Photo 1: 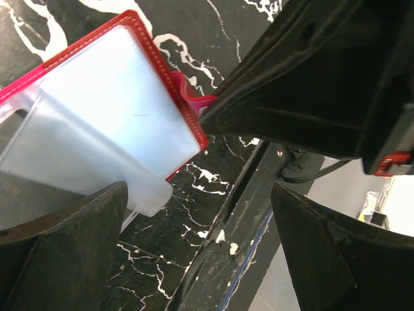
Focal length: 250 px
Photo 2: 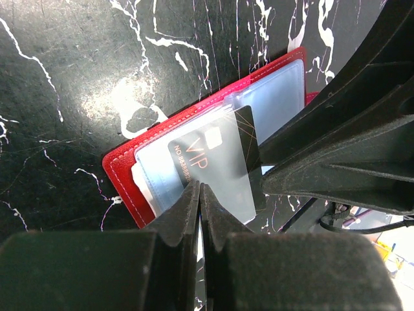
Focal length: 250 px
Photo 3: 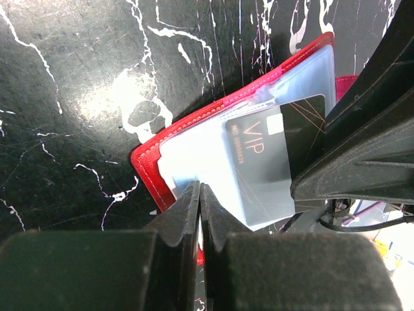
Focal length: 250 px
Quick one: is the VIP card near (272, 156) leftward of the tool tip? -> no
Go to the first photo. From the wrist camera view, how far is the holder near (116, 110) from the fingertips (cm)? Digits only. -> 6.7
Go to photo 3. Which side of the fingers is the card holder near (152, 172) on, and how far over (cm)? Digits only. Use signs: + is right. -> -2.4
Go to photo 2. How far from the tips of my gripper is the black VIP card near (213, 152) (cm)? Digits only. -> 2.3
